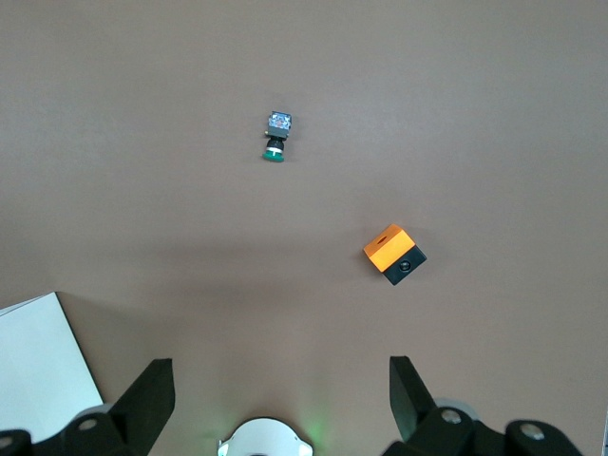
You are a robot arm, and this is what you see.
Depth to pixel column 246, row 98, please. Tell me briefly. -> The depth is 25.0 inches.
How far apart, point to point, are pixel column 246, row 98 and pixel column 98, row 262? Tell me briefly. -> About 16.2 inches, straight-line.
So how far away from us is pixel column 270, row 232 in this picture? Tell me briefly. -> It's about 26.4 inches away.
